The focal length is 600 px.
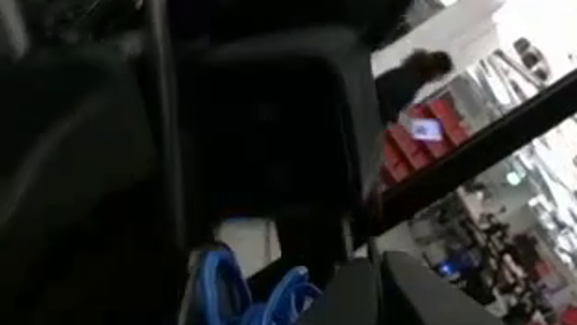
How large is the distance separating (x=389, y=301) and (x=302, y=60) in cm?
9.0

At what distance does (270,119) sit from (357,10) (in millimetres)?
68

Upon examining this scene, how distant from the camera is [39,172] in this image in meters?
0.119

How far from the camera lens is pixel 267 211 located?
172mm

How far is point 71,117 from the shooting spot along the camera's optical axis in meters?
0.125

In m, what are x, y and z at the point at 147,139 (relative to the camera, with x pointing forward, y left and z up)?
(0.142, 0.033, 0.005)

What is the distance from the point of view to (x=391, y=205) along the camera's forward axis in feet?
2.253

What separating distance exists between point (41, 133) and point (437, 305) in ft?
0.284

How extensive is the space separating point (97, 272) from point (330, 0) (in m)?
0.126

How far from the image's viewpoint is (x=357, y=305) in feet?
0.264

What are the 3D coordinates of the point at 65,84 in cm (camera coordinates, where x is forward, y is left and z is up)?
(12.6, 4.6, 1.6)

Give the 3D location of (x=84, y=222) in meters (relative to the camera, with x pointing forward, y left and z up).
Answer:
(0.127, 0.043, -0.013)

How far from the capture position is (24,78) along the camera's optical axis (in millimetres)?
126

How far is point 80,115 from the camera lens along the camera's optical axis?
126mm

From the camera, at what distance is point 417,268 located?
0.310 ft

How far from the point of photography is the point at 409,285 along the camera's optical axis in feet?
0.285
